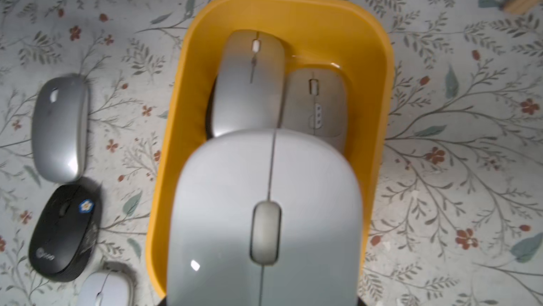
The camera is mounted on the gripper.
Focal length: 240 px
Prompt: Along the gripper's pointing direction, how far is the fingertip plane from the pale grey mouse seen at (316, 105)? Reply in plain English.
Response: Looking down the gripper's axis, the fingertips are behind the pale grey mouse seen at (316, 105) by 14.5 centimeters.

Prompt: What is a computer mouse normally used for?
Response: Moving a cursor and clicking

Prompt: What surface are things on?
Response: They are on a pale surface with a pattern of flowers, leaves and stems.

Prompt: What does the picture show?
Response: Several computer mice are in view, some in or above a yellow-orange bin and others lying beside it on a floral-patterned surface.

